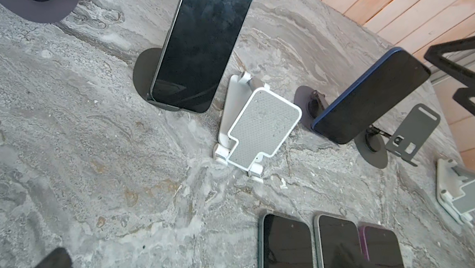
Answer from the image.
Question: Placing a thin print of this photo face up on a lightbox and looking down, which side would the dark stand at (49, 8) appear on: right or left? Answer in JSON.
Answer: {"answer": "left"}

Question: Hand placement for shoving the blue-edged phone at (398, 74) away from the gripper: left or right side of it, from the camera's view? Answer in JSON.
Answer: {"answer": "left"}

